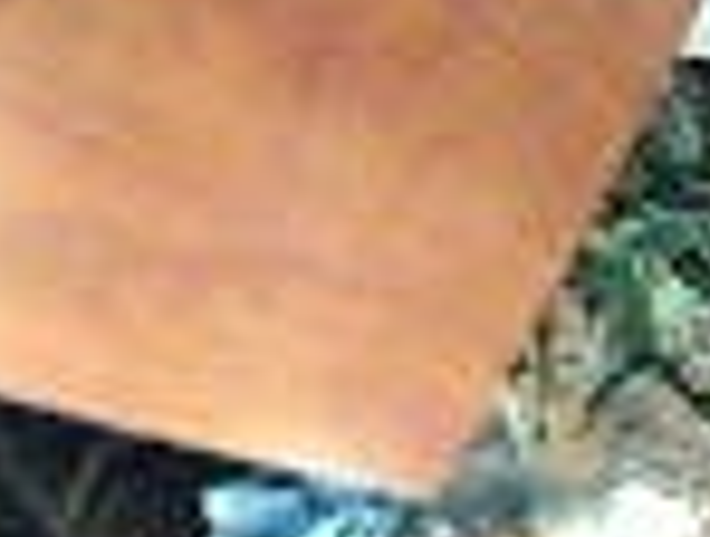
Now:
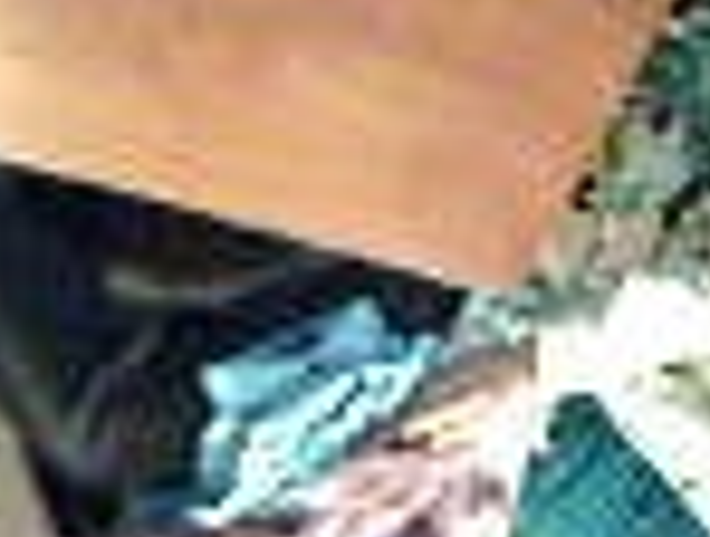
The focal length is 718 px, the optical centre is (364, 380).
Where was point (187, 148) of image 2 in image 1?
[119, 380]
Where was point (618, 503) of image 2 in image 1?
out of view
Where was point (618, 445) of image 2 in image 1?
out of view
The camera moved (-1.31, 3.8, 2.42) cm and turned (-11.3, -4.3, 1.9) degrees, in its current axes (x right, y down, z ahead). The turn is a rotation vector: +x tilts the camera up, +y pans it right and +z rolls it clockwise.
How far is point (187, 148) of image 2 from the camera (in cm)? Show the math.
Match in image 1: (119, 380)
Lens distortion: too large to triangulate
Depth ≈ 30.7 cm
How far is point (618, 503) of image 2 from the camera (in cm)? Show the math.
Match in image 1: out of view, so can't triangulate
Depth ≈ 80.8 cm
